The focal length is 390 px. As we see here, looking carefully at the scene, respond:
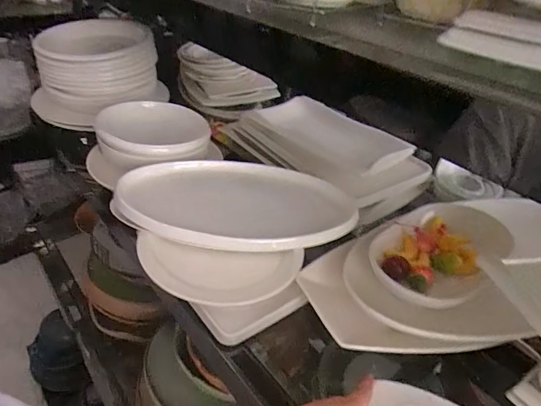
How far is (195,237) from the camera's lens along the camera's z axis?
501mm

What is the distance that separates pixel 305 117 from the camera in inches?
36.59

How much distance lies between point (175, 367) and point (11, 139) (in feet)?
4.534

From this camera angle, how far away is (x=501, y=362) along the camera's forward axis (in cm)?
53.2

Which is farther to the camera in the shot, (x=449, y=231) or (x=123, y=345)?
(x=123, y=345)

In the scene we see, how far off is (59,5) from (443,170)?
6.009 ft

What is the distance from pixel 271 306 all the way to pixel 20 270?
1872 mm

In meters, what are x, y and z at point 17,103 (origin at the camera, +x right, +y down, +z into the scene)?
(-1.053, -0.417, 1.556)

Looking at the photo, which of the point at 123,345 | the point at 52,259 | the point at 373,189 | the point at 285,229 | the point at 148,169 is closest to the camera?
the point at 285,229

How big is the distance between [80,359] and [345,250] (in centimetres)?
108.2

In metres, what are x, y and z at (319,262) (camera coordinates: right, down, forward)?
(0.069, 0.084, 0.564)

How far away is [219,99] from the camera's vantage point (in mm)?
1023

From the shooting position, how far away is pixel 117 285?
0.815 m

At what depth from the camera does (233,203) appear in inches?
23.73

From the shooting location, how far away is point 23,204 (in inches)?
71.27

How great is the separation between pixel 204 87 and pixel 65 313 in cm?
84.9

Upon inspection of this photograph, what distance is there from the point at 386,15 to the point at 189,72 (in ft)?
2.571

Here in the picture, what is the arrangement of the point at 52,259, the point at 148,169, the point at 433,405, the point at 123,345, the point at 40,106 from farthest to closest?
1. the point at 52,259
2. the point at 123,345
3. the point at 40,106
4. the point at 148,169
5. the point at 433,405

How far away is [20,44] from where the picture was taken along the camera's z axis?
5.910 ft

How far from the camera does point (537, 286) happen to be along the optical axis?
646mm

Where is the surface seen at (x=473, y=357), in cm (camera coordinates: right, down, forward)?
(26.5, 20.3, 54.3)

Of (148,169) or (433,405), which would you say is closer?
(433,405)
